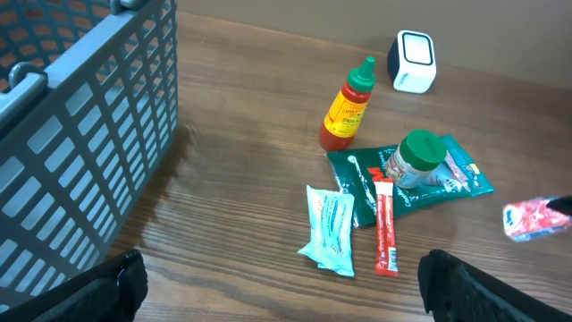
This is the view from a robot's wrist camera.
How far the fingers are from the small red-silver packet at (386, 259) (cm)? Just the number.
36.9
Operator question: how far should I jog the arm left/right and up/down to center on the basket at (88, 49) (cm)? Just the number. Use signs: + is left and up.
+13.0, +5.5
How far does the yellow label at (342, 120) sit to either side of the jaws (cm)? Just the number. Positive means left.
-8.9
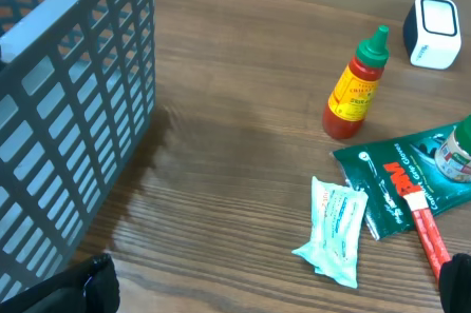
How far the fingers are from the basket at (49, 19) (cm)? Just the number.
19.1
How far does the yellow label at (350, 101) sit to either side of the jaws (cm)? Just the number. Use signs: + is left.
-8.9
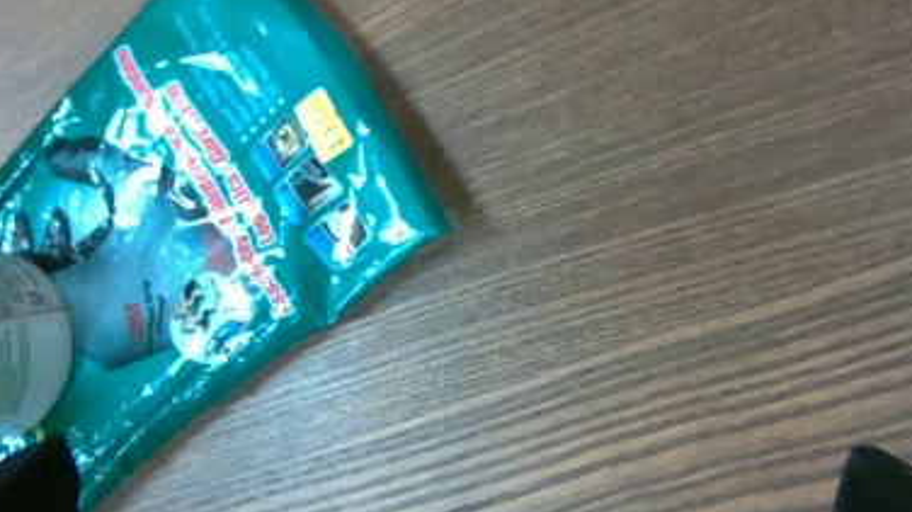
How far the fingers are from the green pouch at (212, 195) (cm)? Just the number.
18.5
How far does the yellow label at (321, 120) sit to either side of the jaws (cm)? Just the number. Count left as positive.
+4.2
